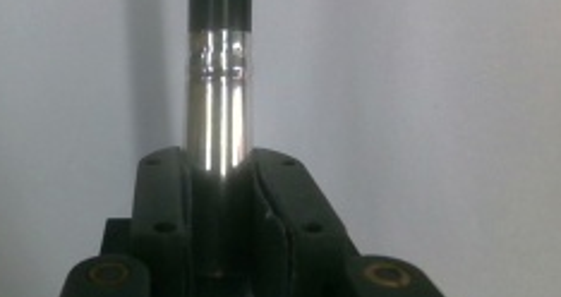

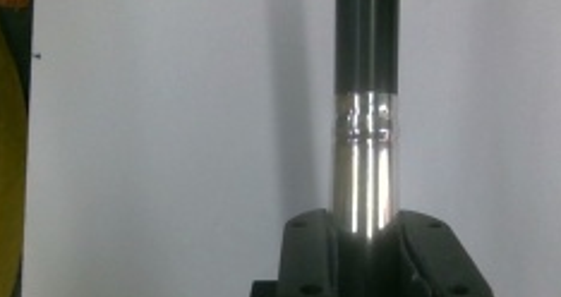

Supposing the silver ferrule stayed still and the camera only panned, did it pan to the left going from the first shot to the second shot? yes
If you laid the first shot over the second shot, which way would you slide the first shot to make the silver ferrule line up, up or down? down
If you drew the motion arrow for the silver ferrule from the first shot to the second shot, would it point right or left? right
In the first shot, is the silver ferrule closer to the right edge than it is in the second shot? no
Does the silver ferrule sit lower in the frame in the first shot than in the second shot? no
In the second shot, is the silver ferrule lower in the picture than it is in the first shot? yes
